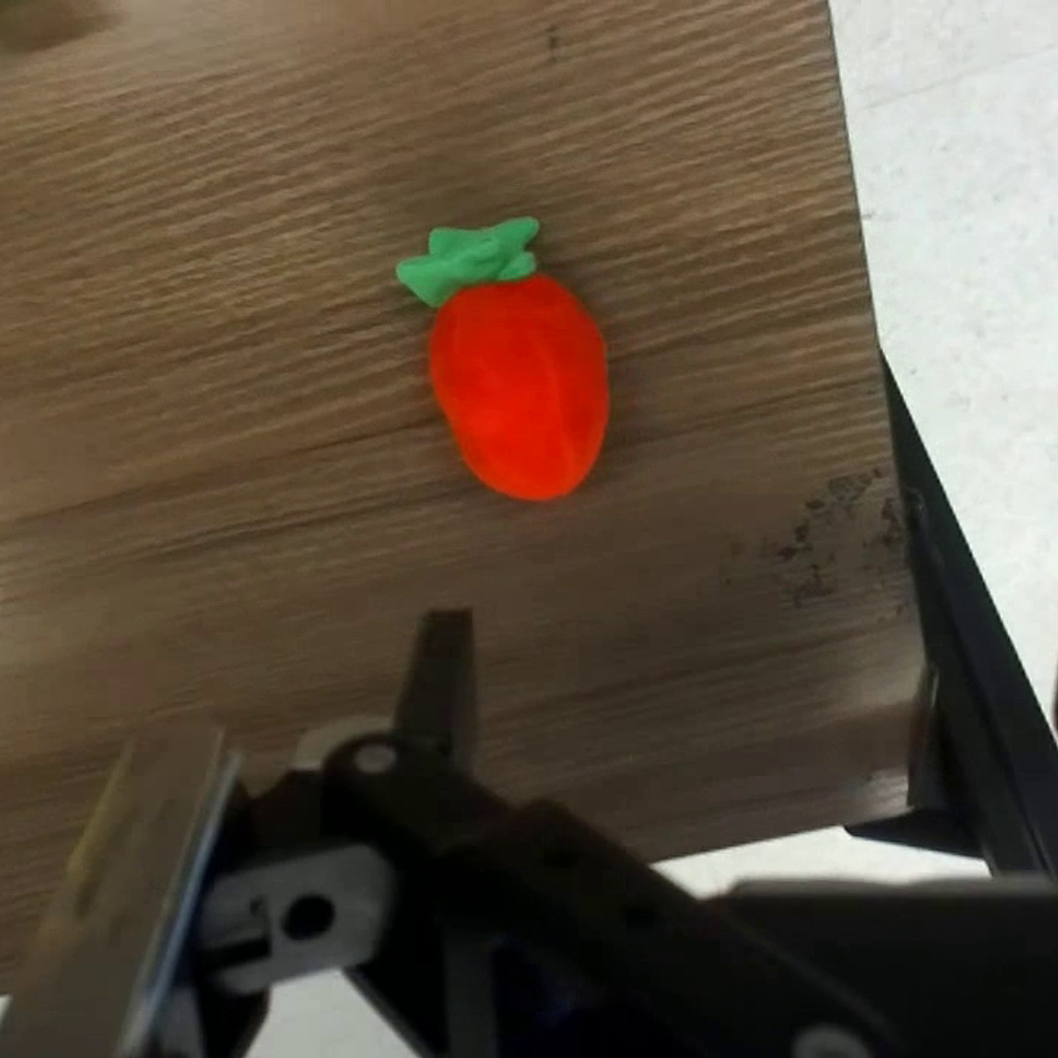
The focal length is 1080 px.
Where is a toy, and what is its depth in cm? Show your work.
Position in the image: (522, 388)
Opposite edges: (475, 228), (559, 496)
Span in the image = sqrt((559 - 475)^2 + (496 - 228)^2) = 281 px
Real span ≈ 7.5 cm
Distance from the camera = focal length * real span / span in the image = 1080 * 7.5 / 281 = 28.8 cm
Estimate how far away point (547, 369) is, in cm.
26.7
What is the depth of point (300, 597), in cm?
33.2
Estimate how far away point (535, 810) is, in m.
0.100
